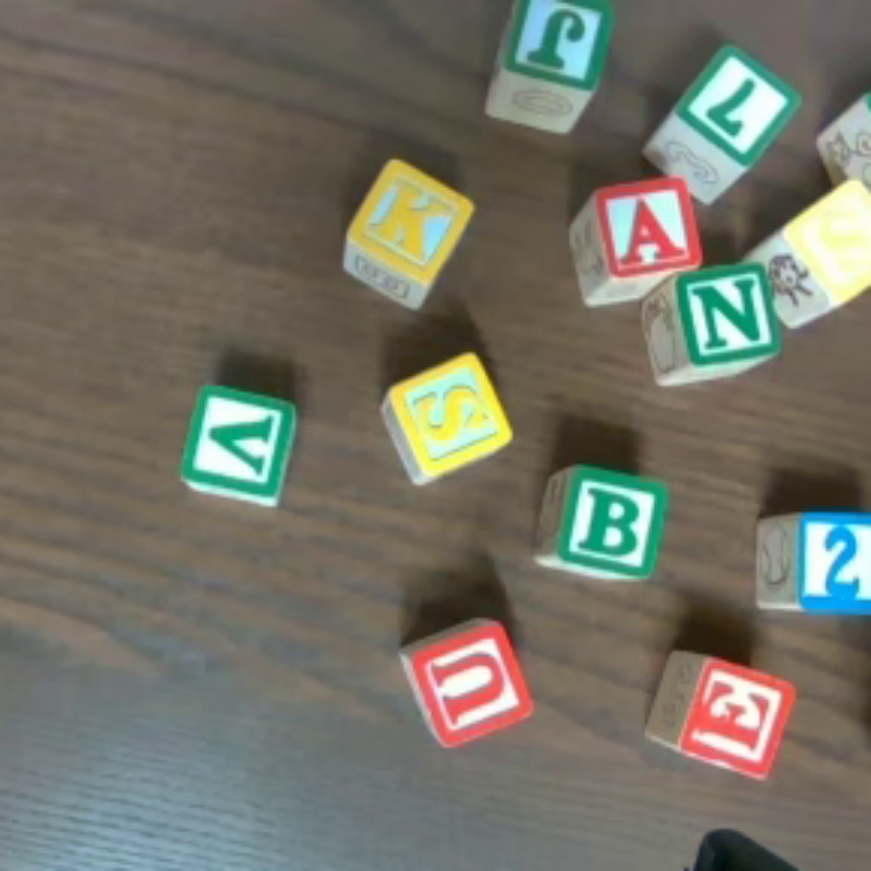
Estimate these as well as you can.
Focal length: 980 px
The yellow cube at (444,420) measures 0.034 m across.
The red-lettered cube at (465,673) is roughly 0.032 m across.
